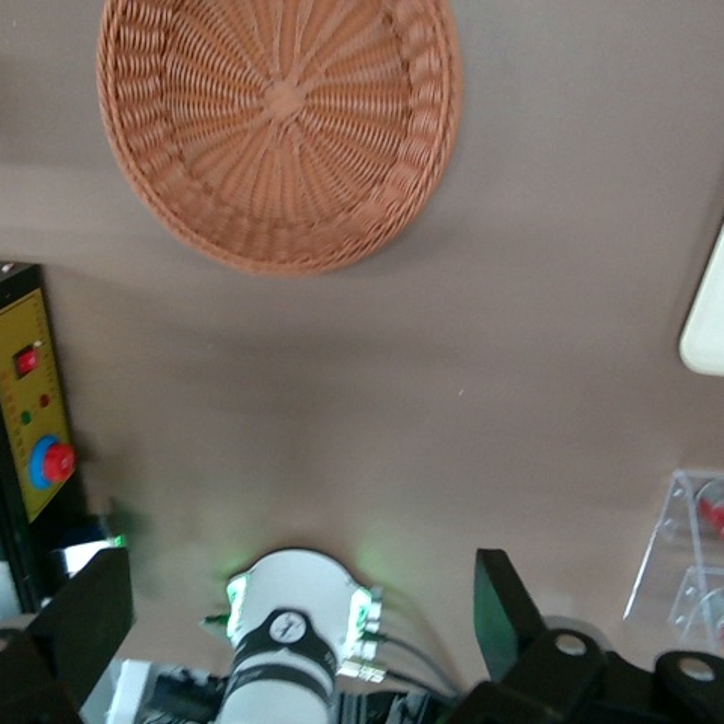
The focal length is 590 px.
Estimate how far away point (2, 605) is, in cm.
64.2
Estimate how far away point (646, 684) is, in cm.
10.0
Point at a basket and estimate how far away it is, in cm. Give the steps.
Pixel: (284, 128)
Edge pixels: (109, 138), (453, 138)
Span in pixels = 453 - 109 = 344 px
Physical span: about 28.5 cm
Distance = focal length * physical span / span in pixels = 590 * 28.5 / 344 = 48.9 cm
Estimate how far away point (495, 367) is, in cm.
61.7
